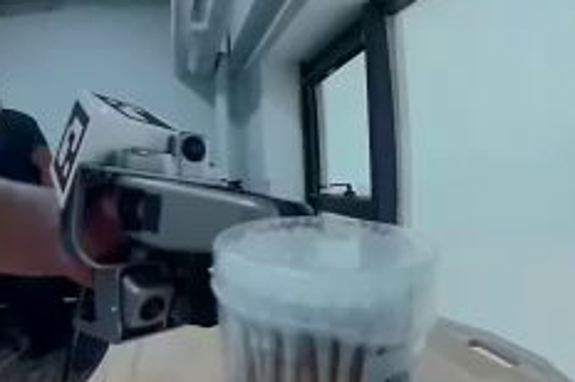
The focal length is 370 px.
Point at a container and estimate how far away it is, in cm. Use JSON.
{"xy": [318, 360], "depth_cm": 7.1}
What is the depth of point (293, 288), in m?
0.070
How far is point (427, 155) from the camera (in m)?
1.365
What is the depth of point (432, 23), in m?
1.242
